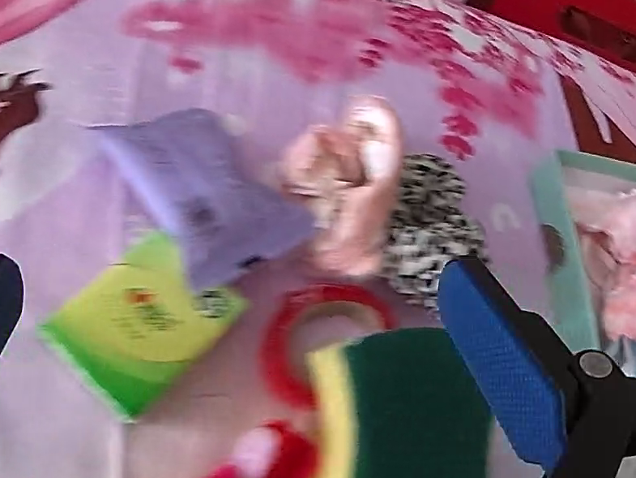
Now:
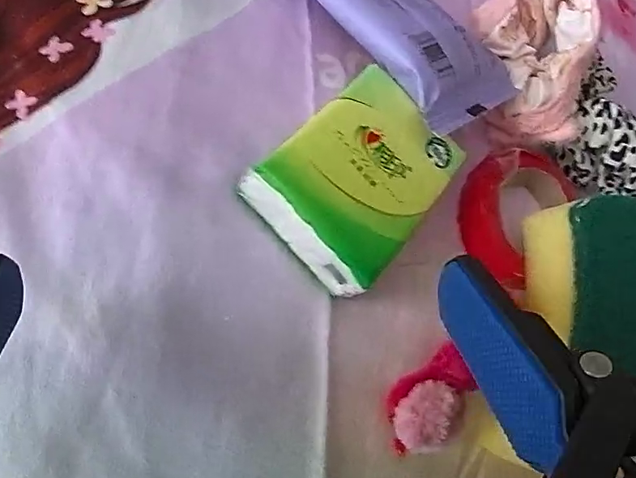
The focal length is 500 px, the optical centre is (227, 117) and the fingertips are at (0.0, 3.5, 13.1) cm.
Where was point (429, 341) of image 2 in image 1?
[214, 460]
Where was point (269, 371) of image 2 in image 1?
[70, 477]
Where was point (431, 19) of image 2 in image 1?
[212, 180]
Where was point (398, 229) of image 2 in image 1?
[162, 373]
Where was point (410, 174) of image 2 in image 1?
[178, 326]
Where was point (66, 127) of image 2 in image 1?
out of view
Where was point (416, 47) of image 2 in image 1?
[185, 214]
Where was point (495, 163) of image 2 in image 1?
[290, 302]
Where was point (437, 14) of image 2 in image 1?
[223, 172]
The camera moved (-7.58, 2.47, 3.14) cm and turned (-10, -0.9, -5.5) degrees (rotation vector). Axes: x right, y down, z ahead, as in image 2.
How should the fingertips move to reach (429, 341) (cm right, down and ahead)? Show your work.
Same point in image 1: (214, 460)
Lens distortion: too large to triangulate
Estimated depth ≈ 13.9 cm
Right of the camera ≈ 6.5 cm
Down from the camera ≈ 7.1 cm
Offset = (right, down, depth) − fingertips = (6.5, 7.1, 13.9) − (0.0, 3.5, 13.1) = (6.5, 3.6, 0.8) cm
Between the fingers? no
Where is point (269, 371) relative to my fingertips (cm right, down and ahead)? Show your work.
Same point in image 1: (70, 477)
Lens distortion: too large to triangulate
Estimated depth ≈ 12.7 cm
Right of the camera ≈ 1.2 cm
Down from the camera ≈ 7.1 cm
Offset = (right, down, depth) − fingertips = (1.2, 7.1, 12.7) − (0.0, 3.5, 13.1) = (1.2, 3.6, -0.4) cm
Between the fingers? no
